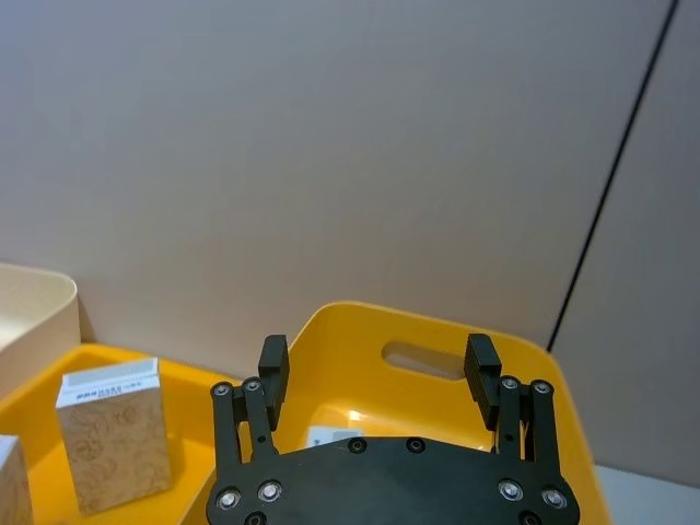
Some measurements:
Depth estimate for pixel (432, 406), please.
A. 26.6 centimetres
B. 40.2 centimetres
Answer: B
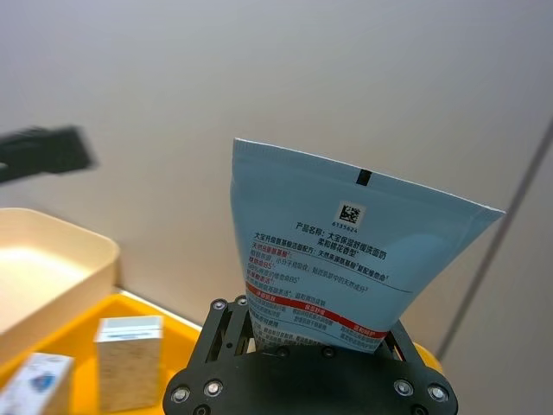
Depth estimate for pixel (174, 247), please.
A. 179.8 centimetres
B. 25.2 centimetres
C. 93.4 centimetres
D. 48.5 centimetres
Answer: D
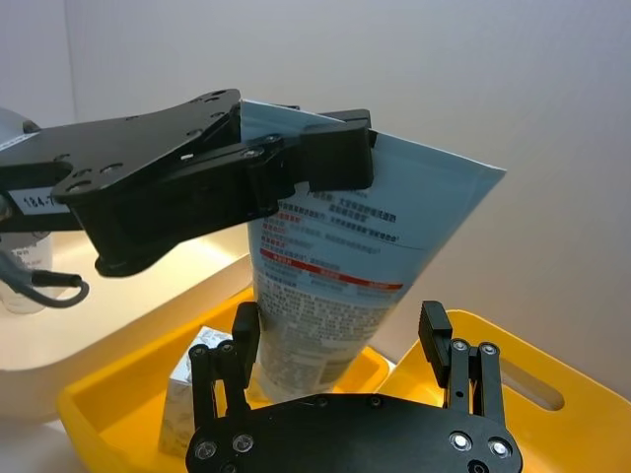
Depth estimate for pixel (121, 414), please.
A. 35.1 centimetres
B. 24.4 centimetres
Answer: A
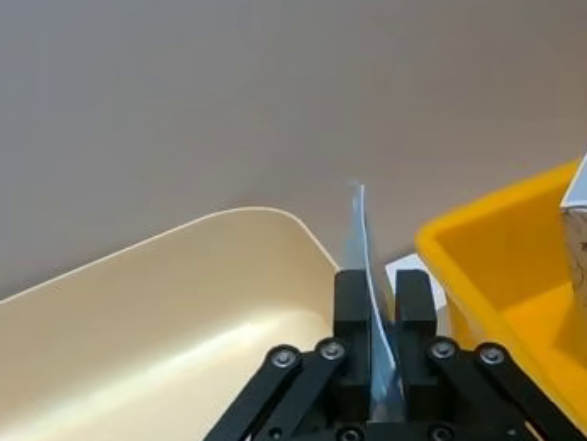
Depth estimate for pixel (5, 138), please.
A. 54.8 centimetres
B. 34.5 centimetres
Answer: B
